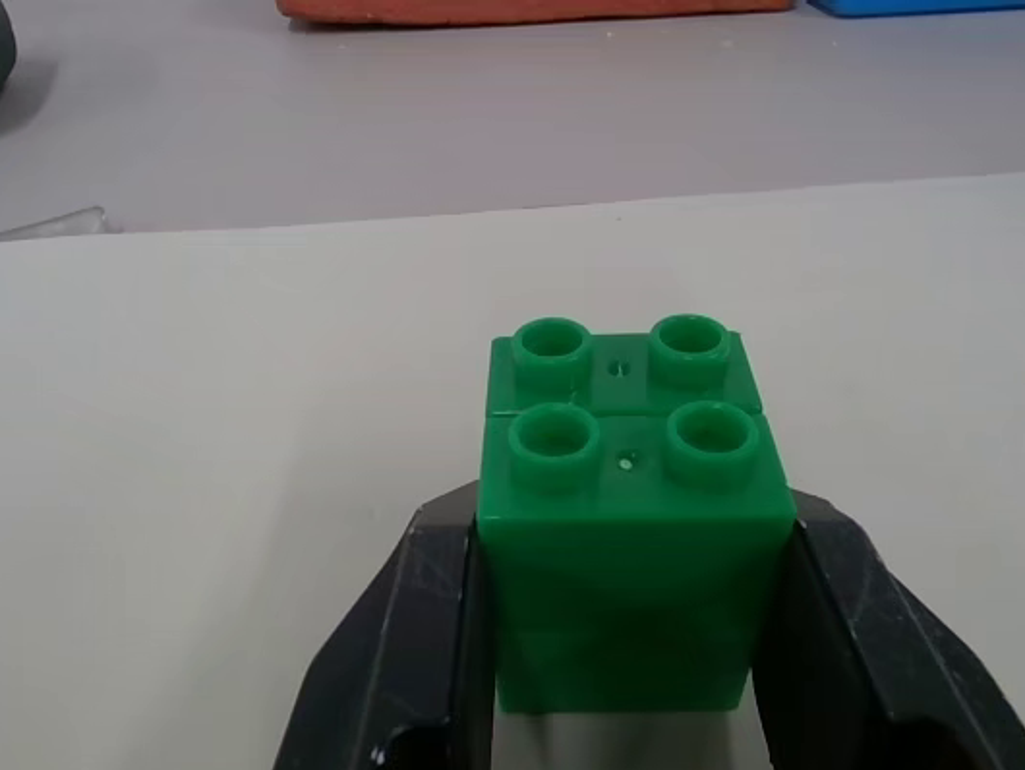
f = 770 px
Give an estimate of the overall length of the green cube at (637, 513). Use centimeters. Leave out the unit.
4.6

Does a 2 cm opening suffice to grasp the green cube at (637, 513) across its width?
No.

Need depth of the green cube at (637, 513) from the camera. Use centimeters. Leave out the unit.
7.4

